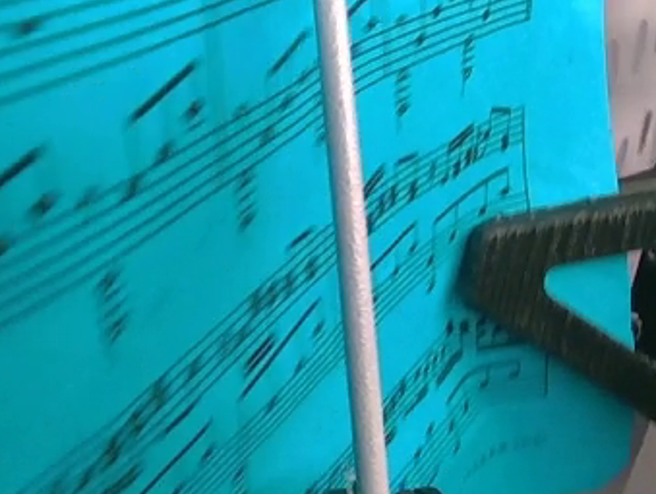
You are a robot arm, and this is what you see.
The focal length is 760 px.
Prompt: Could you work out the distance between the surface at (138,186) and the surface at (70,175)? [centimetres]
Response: 0.8 centimetres

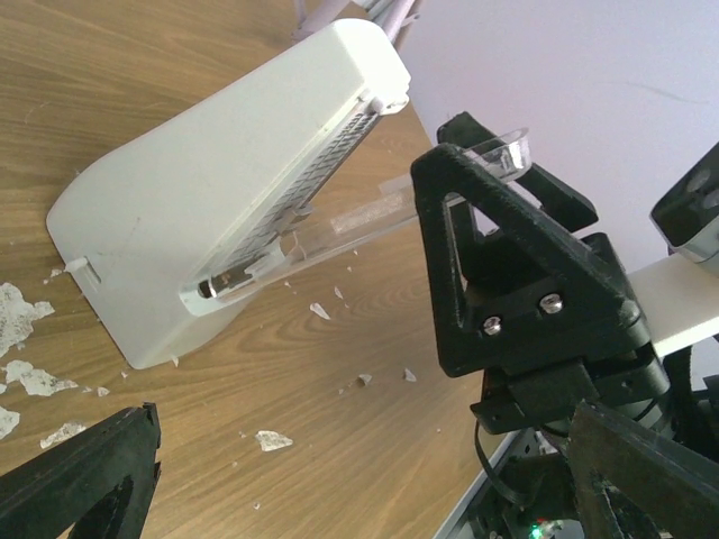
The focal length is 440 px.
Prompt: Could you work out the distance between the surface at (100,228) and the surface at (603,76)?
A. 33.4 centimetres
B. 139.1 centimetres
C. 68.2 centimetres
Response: C

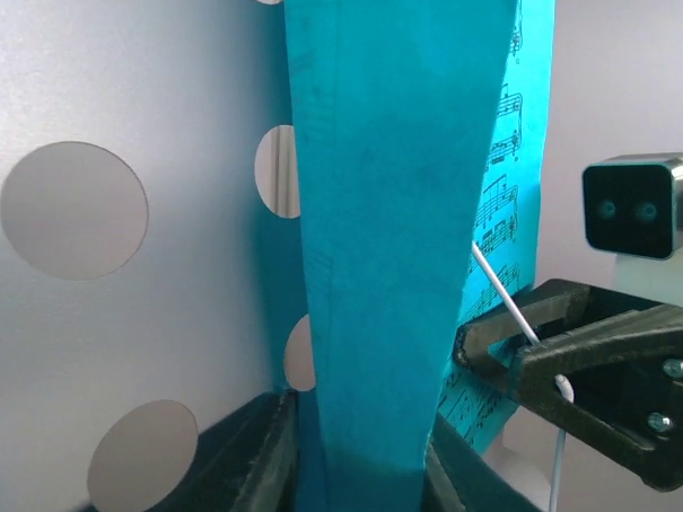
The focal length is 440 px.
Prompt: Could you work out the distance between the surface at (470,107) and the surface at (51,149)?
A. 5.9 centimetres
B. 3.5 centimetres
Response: A

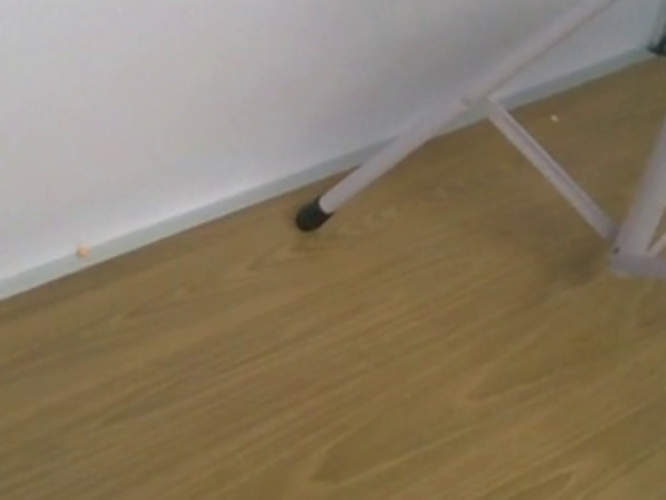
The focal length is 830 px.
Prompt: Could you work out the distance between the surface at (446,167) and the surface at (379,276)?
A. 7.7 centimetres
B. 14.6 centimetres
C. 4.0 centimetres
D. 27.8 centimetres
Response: B

